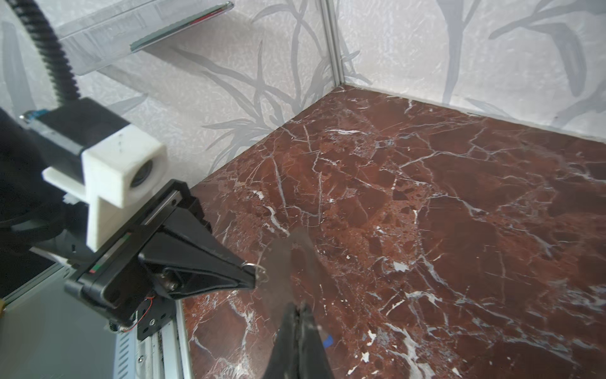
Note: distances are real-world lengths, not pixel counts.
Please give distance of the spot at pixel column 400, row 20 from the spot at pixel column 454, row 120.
About 27.3 cm apart.
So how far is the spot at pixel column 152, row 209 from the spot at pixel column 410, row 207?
It's about 37.8 cm.
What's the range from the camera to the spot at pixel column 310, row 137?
Its depth is about 62.5 cm.
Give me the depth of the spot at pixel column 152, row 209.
17.6 cm from the camera.
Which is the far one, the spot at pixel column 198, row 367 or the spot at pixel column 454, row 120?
The spot at pixel column 454, row 120 sits farther back.
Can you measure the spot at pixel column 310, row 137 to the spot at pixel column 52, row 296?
That's roughly 78.0 cm.
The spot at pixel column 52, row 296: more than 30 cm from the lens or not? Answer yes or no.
Yes
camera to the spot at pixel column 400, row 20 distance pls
That's 53.0 cm.
